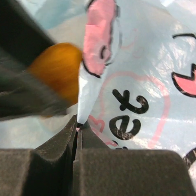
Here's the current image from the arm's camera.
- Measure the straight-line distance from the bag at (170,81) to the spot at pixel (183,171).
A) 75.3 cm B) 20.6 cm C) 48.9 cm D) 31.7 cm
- B)
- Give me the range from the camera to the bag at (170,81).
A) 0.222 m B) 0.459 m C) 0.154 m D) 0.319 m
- A)
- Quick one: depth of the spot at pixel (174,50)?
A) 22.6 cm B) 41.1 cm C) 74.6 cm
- A)
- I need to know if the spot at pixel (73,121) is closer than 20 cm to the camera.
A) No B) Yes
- B)
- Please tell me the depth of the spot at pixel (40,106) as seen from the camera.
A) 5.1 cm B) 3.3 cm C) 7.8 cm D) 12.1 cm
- D)
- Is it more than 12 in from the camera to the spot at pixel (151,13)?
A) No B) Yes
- A)
